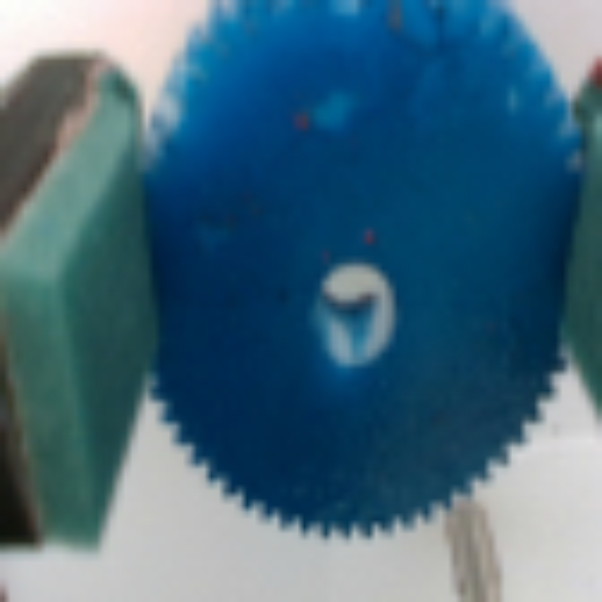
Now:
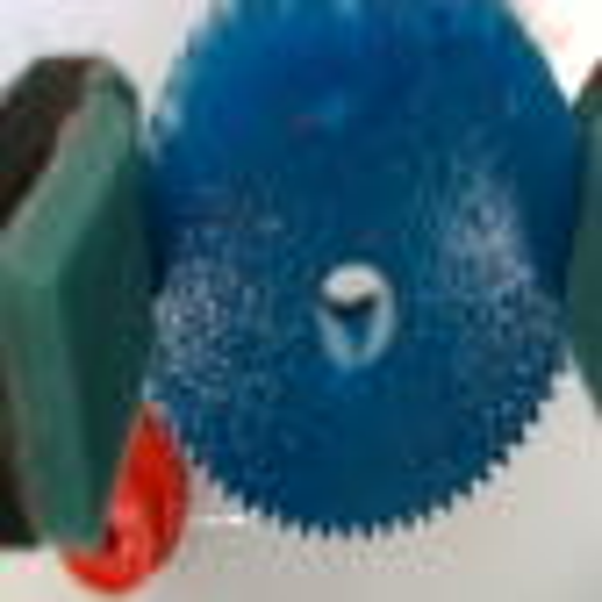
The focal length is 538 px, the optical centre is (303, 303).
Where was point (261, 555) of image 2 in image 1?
out of view
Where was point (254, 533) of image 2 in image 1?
out of view
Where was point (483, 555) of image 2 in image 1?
out of view
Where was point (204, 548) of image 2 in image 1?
out of view
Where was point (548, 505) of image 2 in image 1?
out of view
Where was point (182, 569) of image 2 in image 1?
out of view
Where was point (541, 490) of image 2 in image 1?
out of view
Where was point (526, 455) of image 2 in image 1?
out of view
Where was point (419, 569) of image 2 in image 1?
out of view
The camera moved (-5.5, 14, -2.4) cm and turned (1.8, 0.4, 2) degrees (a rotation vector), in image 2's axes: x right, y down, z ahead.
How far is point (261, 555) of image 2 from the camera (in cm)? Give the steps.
Same point in image 1: out of view, so can't triangulate
Depth by eye ~ 40.4 cm
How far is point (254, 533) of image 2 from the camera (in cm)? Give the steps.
Same point in image 1: out of view, so can't triangulate
Depth by eye ~ 39.9 cm
